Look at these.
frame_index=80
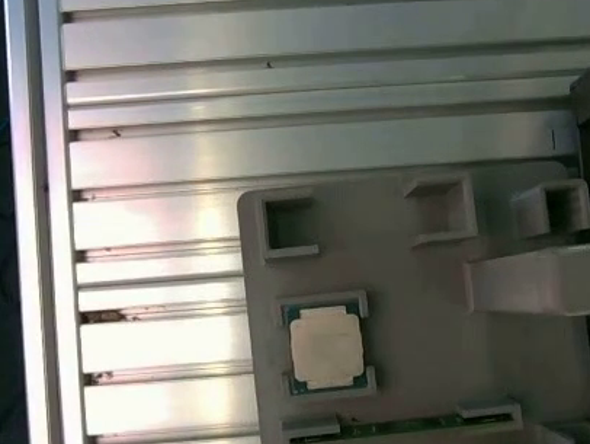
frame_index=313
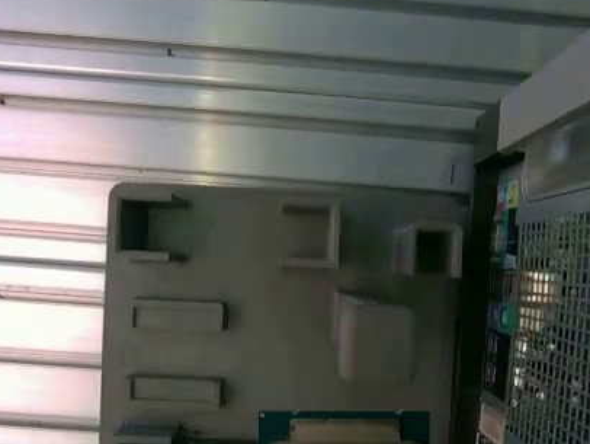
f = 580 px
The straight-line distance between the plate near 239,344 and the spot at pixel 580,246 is 20.1 cm.
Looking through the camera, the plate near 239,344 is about 35.0 cm away.
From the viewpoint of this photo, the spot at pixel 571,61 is 23.0 cm away.
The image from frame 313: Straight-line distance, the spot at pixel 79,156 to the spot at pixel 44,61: 6.3 cm.
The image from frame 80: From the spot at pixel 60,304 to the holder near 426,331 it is 23.4 cm.
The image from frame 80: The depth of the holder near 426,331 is 36.1 cm.
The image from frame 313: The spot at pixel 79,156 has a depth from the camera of 36.4 cm.
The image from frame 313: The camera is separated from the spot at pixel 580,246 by 24.0 cm.
